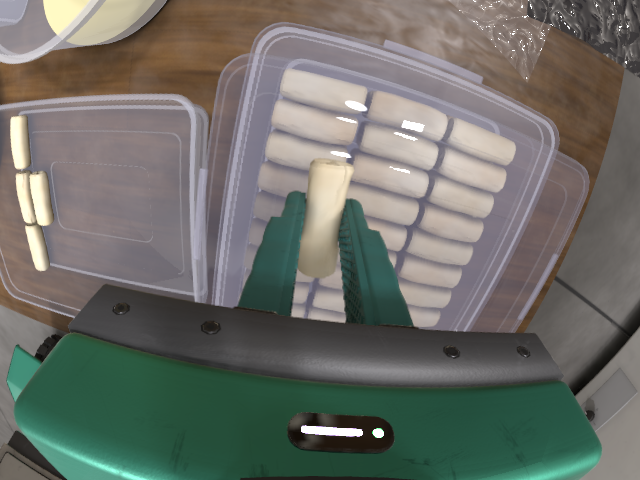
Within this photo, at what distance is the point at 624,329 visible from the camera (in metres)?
0.45

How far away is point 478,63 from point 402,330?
1.031 feet

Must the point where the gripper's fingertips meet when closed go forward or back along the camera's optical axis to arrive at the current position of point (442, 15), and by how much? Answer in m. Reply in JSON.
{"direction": "forward", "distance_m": 0.047}

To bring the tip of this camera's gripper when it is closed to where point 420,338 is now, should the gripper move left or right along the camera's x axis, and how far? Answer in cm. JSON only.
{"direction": "right", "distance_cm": 2.4}

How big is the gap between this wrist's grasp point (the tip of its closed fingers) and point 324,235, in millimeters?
19

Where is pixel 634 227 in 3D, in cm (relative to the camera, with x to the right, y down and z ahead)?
(50.2, -2.0, 35.2)

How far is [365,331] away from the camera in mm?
78

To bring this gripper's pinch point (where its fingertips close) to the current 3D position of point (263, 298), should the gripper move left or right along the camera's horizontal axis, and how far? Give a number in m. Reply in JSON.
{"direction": "left", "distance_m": 0.019}

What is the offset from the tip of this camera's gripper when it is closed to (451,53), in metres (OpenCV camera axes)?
(0.129, -0.168, 0.064)

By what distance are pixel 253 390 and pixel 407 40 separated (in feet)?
1.05

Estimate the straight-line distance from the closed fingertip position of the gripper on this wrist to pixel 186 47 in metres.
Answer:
0.23

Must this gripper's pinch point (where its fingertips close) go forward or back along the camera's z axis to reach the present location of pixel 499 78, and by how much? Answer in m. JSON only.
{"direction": "forward", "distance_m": 0.072}

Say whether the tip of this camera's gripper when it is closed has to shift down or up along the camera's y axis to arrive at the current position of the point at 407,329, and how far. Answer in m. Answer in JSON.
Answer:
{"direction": "down", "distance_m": 0.040}

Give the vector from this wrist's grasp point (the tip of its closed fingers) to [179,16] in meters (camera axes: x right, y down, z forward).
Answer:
(-0.142, -0.207, 0.047)

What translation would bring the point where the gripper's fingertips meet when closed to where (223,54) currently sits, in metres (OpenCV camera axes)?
(-0.096, -0.164, 0.068)

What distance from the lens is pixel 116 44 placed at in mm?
261

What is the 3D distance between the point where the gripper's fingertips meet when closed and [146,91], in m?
0.24

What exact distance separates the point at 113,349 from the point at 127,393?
0.50 inches

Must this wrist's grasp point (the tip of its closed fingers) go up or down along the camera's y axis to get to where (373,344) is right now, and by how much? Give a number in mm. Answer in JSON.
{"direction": "down", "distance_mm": 42}

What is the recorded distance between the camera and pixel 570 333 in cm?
44.4
